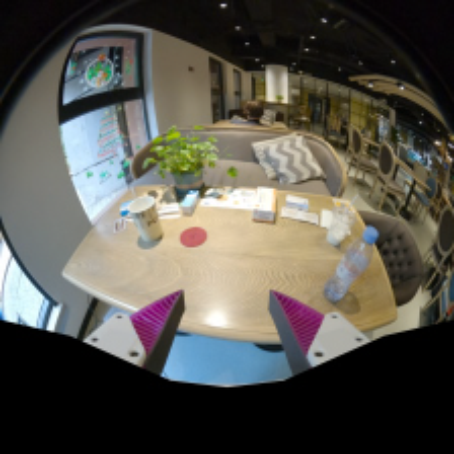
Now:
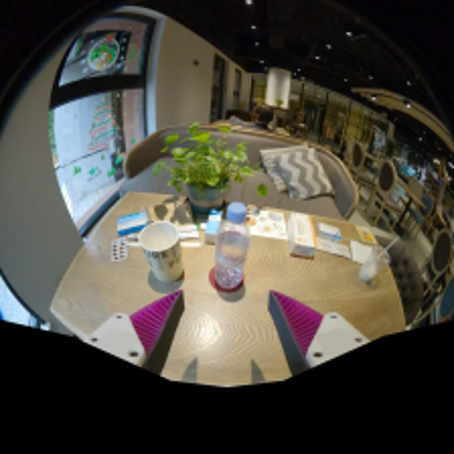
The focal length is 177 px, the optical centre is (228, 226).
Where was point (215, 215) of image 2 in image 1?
[192, 194]
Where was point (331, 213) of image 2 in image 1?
[321, 195]
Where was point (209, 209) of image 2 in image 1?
[188, 190]
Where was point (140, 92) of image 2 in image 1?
[140, 102]
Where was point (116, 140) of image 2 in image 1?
[123, 147]
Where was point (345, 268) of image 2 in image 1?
[310, 232]
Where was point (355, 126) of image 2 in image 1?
[358, 115]
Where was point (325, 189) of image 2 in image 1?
[315, 173]
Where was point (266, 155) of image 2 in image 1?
[257, 147]
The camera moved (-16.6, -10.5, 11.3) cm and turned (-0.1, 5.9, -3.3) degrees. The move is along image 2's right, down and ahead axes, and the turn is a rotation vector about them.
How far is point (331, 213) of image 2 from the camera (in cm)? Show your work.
Same point in image 1: (321, 195)
Lens distortion: too large to triangulate
Depth ≈ 110.7 cm
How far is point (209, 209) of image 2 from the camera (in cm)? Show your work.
Same point in image 1: (188, 190)
Lens distortion: small
Without the rotation = (188, 190) rotated by (0.1, -5.9, 3.3) degrees = (171, 186)
Shift in x = 171 − 209 = -38 px
Pixels from centre = 171 − 228 = -57 px
Depth = (focal length × move right − pixels from centre × move ahead) ÷ shift = (177 × (-16.6) − (-57) × 11.3) ÷ (-38) = (-2938.2 − (-644.1)) ÷ (-38) = -2294.1 ÷ (-38) = 60.4 cm
